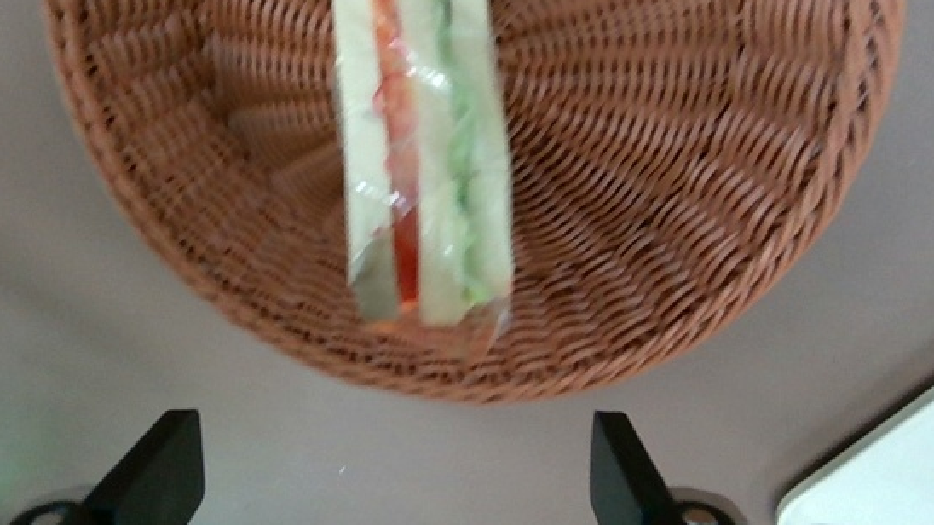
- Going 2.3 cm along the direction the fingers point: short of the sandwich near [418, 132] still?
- yes
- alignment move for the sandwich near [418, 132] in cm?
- right: 0.3 cm; up: 6.9 cm
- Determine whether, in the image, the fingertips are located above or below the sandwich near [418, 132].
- below
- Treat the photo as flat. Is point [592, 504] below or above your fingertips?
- below
